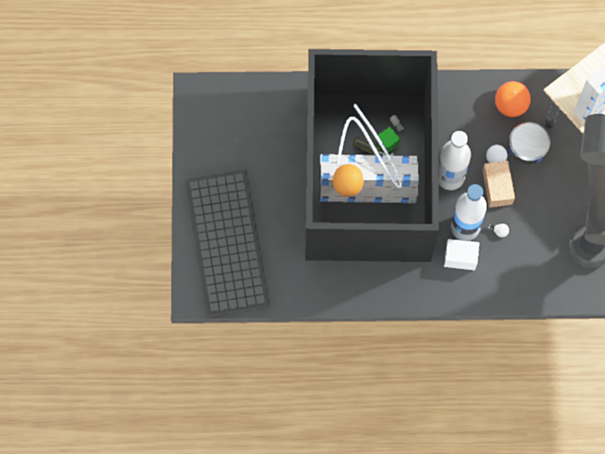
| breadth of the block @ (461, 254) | 0.06 m |
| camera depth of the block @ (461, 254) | 3.88 m |
